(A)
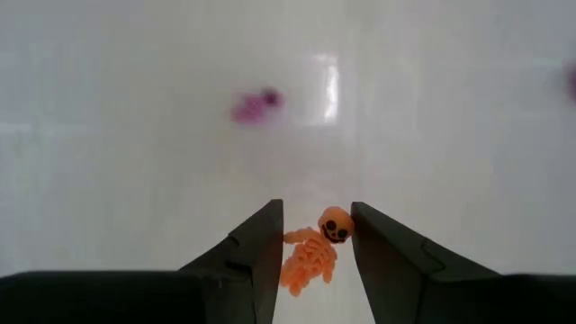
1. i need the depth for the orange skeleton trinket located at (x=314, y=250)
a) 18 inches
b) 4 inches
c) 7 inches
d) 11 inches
b
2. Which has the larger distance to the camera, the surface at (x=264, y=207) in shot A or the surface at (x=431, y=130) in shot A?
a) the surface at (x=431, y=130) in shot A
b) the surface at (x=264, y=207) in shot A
a
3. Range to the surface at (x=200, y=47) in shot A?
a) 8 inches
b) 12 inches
a
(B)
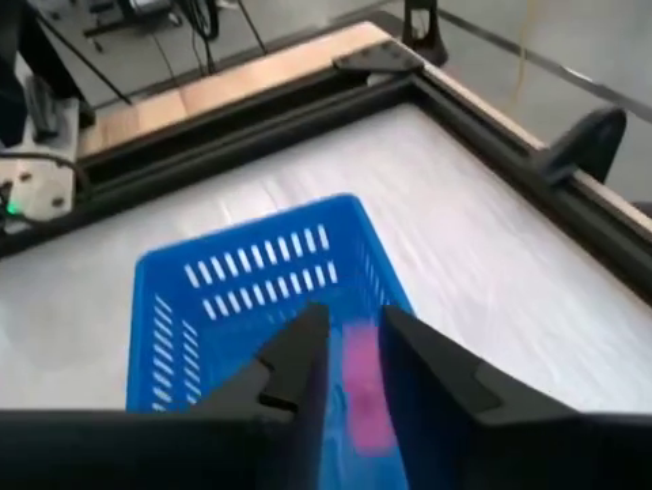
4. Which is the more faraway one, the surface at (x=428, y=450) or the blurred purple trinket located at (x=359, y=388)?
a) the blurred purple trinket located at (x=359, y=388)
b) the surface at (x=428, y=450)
a
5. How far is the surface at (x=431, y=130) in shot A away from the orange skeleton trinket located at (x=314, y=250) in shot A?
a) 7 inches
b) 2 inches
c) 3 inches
a
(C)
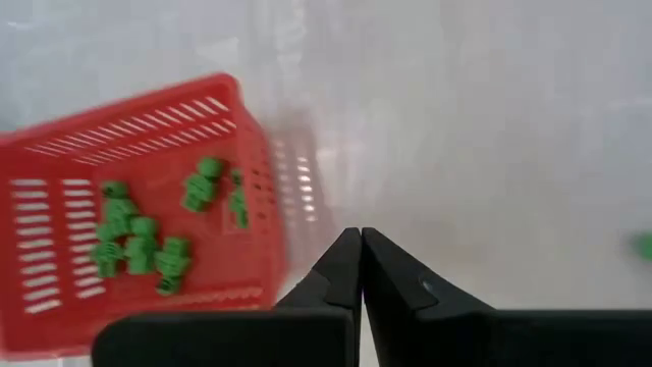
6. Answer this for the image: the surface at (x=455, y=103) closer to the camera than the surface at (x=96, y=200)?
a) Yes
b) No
a
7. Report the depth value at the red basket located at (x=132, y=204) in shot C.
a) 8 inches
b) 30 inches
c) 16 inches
a
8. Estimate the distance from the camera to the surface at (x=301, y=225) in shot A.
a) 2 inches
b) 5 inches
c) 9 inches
c
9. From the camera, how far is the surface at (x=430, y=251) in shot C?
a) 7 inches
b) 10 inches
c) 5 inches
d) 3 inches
a
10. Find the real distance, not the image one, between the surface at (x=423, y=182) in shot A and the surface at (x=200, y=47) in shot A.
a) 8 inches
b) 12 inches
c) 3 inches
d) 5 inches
a
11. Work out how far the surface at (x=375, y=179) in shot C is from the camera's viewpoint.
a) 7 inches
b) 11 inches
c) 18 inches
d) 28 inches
a
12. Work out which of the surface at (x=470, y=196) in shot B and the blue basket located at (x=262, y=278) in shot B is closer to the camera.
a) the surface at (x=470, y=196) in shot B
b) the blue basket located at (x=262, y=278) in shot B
b
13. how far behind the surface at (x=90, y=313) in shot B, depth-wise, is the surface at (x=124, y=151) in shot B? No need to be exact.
3 inches
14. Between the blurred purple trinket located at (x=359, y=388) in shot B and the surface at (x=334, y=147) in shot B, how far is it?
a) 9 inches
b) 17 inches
a
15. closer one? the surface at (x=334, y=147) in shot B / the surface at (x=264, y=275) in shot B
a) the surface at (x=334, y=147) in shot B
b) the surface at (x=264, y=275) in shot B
b
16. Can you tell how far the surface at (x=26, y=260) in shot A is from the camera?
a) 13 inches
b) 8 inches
b
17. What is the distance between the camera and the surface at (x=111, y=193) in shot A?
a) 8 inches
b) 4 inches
a
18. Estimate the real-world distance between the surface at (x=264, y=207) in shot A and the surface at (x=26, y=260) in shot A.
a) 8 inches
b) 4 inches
a
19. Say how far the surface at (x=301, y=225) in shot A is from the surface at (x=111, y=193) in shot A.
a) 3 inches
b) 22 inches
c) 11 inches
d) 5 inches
d
